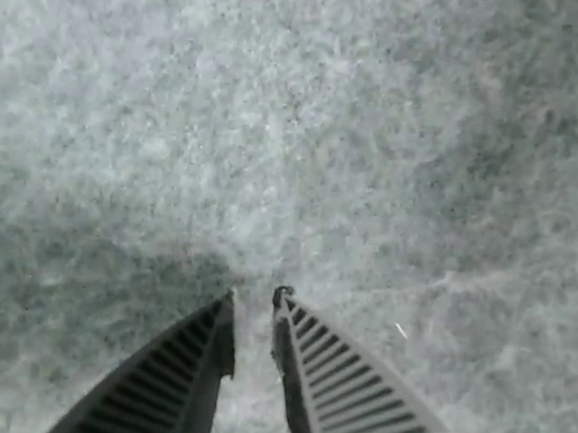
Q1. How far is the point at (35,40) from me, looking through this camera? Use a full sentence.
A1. The estimated depth of the point at (35,40) from the camera is 137 mm.

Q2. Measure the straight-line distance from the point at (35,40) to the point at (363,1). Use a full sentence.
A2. The point at (363,1) lies at a distance from the point at (35,40) of about 91 mm.

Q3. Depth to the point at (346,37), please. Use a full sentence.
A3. The camera sees the point at (346,37) at a depth of 143 mm.

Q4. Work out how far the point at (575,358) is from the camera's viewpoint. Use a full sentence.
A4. The estimated depth of the point at (575,358) from the camera is 145 mm.

